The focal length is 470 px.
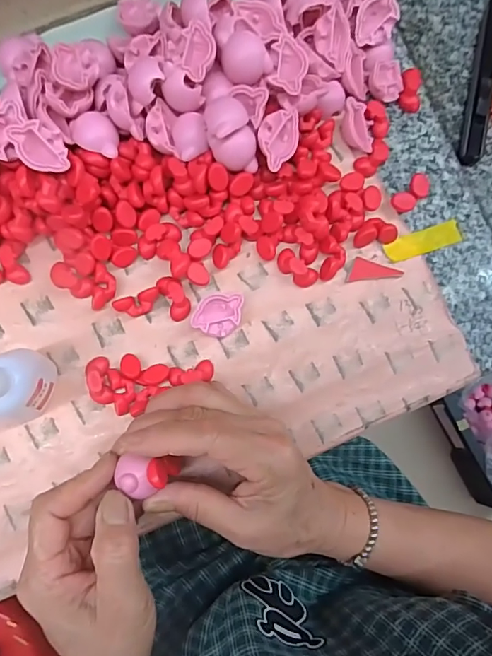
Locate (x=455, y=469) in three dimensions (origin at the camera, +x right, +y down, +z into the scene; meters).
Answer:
(0.491, 0.335, 1.078)

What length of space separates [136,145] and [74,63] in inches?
2.27

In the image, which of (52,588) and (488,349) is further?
(488,349)

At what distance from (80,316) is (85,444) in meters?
0.087

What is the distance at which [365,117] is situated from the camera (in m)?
0.364

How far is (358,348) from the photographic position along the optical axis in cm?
33.6

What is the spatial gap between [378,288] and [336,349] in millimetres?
55

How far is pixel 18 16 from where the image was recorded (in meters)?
0.343

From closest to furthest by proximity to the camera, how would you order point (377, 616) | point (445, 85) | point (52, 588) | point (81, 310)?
point (52, 588)
point (377, 616)
point (81, 310)
point (445, 85)

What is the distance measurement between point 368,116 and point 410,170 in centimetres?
5.0

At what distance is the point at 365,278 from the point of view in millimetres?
344

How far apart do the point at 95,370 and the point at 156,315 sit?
5.6 centimetres

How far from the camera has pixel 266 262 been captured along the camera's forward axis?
0.339 metres

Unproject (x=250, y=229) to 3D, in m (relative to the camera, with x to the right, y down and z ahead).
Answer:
(0.003, -0.066, 0.329)

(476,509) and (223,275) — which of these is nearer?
(223,275)

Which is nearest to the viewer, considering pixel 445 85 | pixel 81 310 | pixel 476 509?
pixel 81 310

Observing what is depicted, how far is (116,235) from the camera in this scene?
12.76 inches

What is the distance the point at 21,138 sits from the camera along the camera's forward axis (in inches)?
11.57

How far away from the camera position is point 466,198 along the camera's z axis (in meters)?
0.373

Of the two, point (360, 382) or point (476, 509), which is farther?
point (476, 509)

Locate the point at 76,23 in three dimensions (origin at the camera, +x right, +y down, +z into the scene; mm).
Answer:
(-117, -206, 343)

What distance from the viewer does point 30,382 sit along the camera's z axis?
265 millimetres

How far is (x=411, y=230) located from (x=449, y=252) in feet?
0.105
